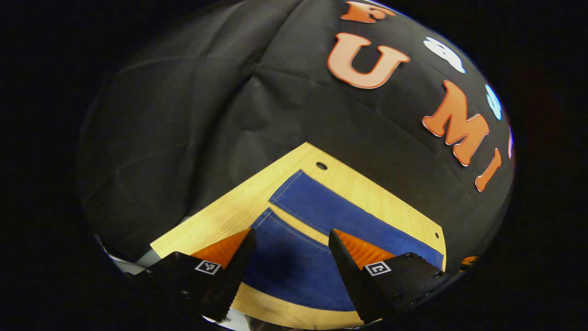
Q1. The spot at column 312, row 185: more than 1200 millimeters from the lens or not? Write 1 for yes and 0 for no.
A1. 0

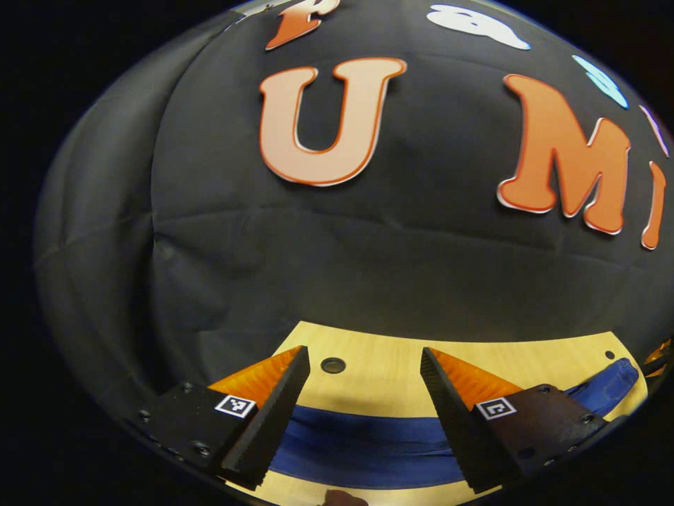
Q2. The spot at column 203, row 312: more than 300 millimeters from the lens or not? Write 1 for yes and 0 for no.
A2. 1

